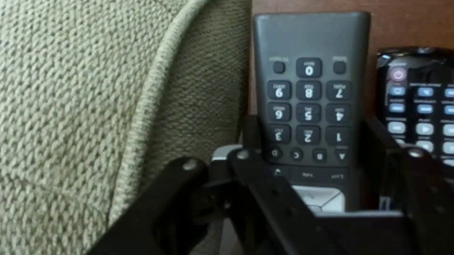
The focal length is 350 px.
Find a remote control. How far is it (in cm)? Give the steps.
Position in the image: (309, 108)
Opposite edges: (257, 113), (362, 110)
Size in the image = √((362 - 257)² + (113 - 110)²) = 105 px
Physical size ≈ 4.6 cm
Depth = focal length × physical size / size in the image = 350 × 4.6 / 105 = 15.3 cm
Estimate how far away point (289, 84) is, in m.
0.15
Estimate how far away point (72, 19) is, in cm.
14.9
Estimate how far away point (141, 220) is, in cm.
9.2
